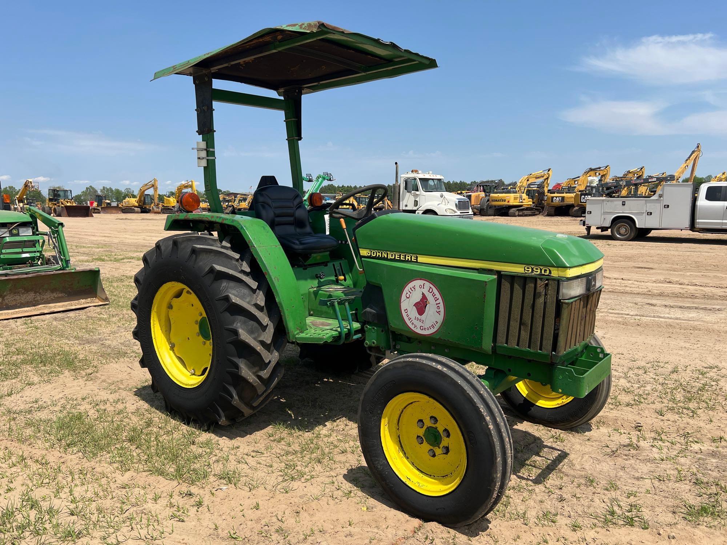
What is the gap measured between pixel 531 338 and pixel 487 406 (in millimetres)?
491

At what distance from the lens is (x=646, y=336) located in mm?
6008

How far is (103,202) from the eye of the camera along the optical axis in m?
44.2

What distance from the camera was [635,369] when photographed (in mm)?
4891

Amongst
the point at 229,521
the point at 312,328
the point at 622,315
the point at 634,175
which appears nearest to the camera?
the point at 229,521

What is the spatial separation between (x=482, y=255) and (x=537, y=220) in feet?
82.8

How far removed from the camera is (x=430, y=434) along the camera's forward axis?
108 inches

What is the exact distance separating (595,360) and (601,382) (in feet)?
0.68

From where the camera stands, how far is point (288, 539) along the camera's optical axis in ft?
8.36

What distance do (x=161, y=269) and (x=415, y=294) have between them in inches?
75.1

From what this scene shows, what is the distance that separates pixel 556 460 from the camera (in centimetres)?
333

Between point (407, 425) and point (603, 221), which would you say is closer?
point (407, 425)

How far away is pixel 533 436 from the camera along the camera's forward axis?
366 centimetres

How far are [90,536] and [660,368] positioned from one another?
4.72 m

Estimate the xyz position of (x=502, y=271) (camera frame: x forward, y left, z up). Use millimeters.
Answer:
(2830, -746, 3)

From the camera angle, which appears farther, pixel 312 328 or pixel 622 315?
pixel 622 315

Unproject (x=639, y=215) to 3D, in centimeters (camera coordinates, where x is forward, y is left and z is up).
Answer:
(1611, -839, 174)

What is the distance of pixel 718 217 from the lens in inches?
594

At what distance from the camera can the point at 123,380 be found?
4.74 m

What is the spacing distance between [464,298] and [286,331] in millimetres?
1257

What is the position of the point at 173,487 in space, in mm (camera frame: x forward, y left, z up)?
(2982, 1072, -1210)

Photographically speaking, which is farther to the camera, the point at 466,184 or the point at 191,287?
the point at 466,184

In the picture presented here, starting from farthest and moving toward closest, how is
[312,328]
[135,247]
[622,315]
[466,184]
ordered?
1. [466,184]
2. [135,247]
3. [622,315]
4. [312,328]
